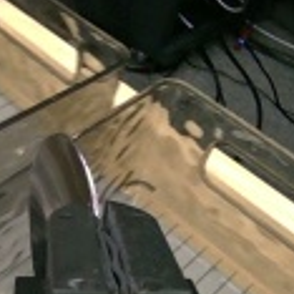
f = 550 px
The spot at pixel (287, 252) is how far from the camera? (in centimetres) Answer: Around 28.4 centimetres
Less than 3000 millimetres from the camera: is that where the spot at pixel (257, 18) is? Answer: Yes
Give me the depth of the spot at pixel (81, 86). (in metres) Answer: Around 0.266 metres
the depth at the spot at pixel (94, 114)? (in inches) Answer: Around 11.6 inches
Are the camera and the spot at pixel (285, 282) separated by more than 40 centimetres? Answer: No
